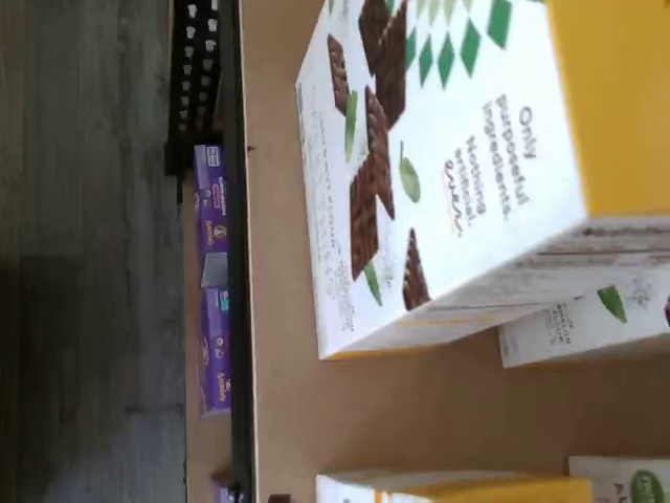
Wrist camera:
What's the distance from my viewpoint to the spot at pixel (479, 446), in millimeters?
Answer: 296 millimetres.
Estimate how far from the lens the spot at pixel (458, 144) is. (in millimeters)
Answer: 148 millimetres.
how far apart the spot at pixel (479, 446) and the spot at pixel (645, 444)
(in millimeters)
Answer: 90 millimetres.
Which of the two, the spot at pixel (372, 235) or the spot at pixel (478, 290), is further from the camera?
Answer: The spot at pixel (372, 235).
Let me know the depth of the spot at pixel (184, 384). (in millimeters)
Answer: 962 millimetres.
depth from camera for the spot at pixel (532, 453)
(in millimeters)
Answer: 302 millimetres.
